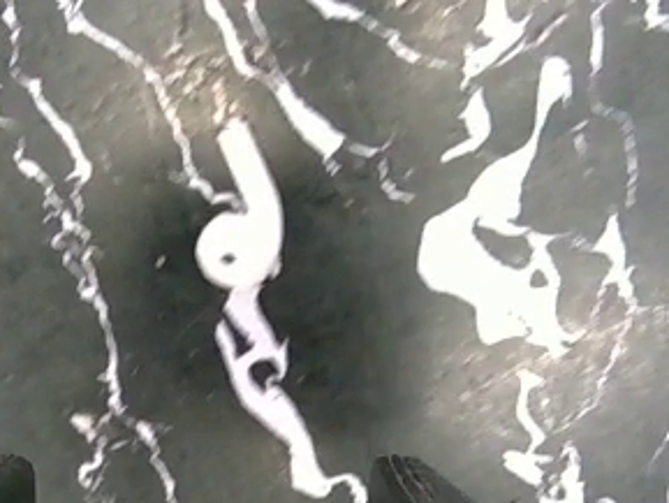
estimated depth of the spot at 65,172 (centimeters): 18.7
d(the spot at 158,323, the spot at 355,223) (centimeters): 4.7
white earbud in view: Y
